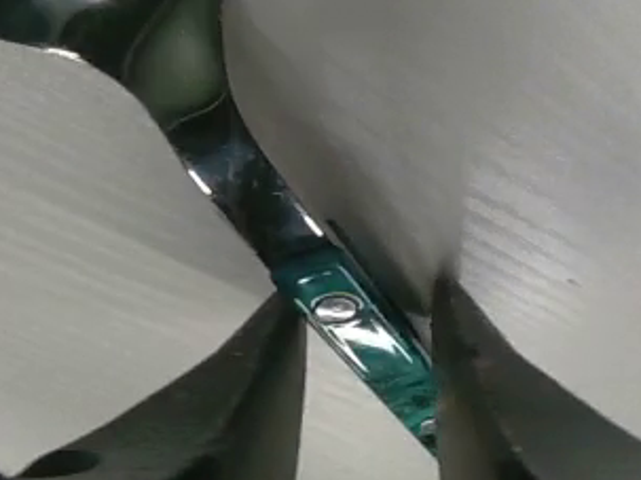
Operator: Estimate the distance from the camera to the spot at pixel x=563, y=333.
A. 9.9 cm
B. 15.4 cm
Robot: B
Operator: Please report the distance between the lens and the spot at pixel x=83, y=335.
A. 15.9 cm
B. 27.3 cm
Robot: A
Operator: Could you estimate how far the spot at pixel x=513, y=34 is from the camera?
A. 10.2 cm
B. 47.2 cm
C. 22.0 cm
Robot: A
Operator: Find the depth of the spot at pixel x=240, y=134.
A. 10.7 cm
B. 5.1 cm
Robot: A
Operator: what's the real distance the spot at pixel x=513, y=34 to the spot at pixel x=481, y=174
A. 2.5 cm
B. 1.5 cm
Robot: A
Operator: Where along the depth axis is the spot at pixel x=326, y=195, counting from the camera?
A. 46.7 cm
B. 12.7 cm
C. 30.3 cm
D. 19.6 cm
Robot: B
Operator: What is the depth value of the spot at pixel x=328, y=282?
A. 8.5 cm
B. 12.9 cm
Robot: B
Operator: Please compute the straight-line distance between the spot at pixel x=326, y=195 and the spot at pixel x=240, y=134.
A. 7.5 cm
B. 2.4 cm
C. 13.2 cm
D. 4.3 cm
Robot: B
